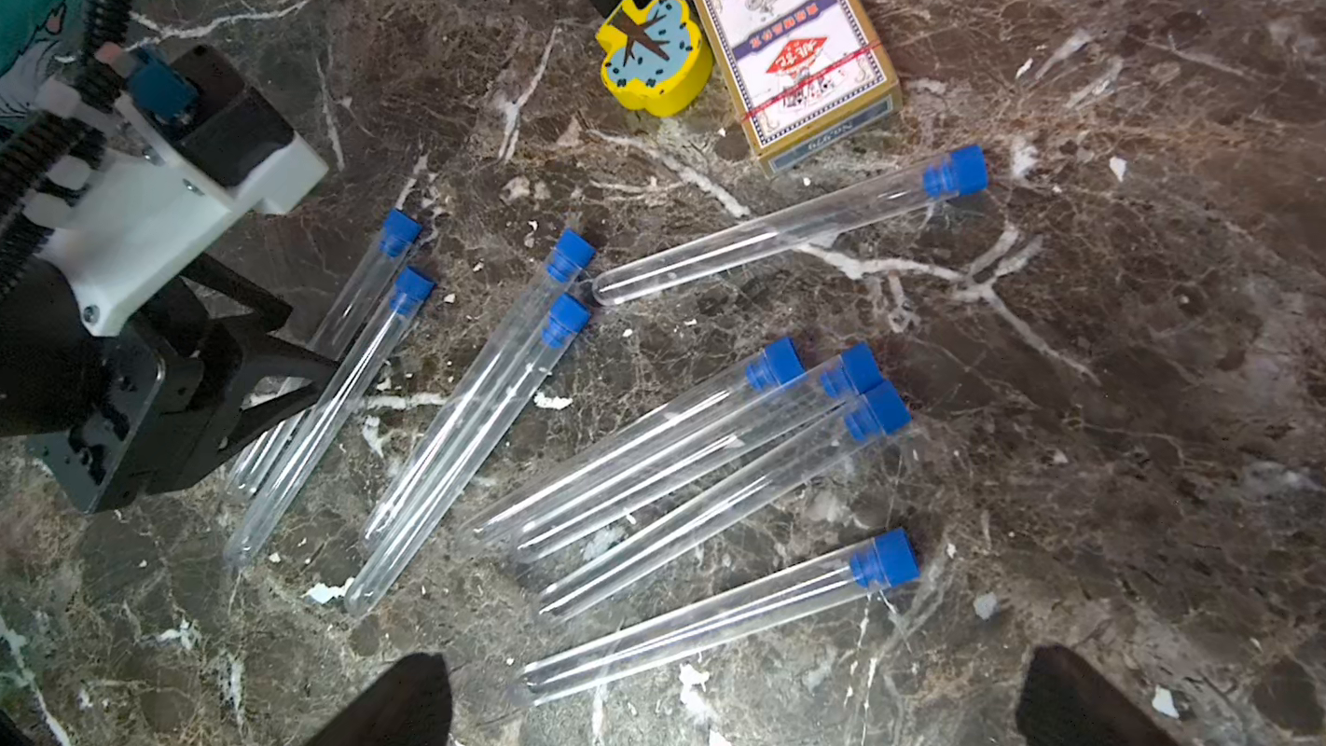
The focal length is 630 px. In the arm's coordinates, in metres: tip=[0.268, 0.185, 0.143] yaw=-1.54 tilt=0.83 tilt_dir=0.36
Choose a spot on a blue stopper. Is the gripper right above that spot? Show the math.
Blue stopper: pixel (886, 567)
Where the gripper would land: (855, 605)
Gap right in the picture ≈ 0.012 m
Gap up in the picture ≈ 0.012 m
Picture right, in the arm's axes = (cos(yaw), sin(yaw)) = (cos(-1.54), sin(-1.54)) = (0.031, -1.000)
Picture up, in the arm's axes = (-sin(yaw), cos(yaw)) = (1.000, 0.031)
Move = gap right * picture right + gap up * picture up = 0.012 * (0.031, -1.000) + 0.012 * (1.000, 0.031) = (0.012, -0.012) m
Goal = tip + move = (0.268, 0.185) + (0.012, -0.012) = (0.280, 0.173) m
Length of the move = sqrt(0.012^2 + (-0.012)^2) = 0.017 m
Lined up (within 0.02 m)? 0.017 < 0.02, so yes
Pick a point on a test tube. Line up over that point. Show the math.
Test tube: pixel (954, 174)
Where the gripper would land: (855, 605)
Gap right in the picture ≈ 0.045 m
Gap up in the picture ≈ 0.136 m
Picture right, in the arm's axes = (cos(yaw), sin(yaw)) = (cos(-1.54), sin(-1.54)) = (0.031, -1.000)
Picture up, in the arm's axes = (-sin(yaw), cos(yaw)) = (1.000, 0.031)
Move = gap right * picture right + gap up * picture up = 0.045 * (0.031, -1.000) + 0.136 * (1.000, 0.031) = (0.137, -0.041) m
Goal = tip + move = (0.268, 0.185) + (0.137, -0.041) = (0.405, 0.144) m
Length of the move = sqrt(0.137^2 + (-0.041)^2) = 0.143 m
Lined up before the move (within 0.02 m)? 0.143 >= 0.02, so no
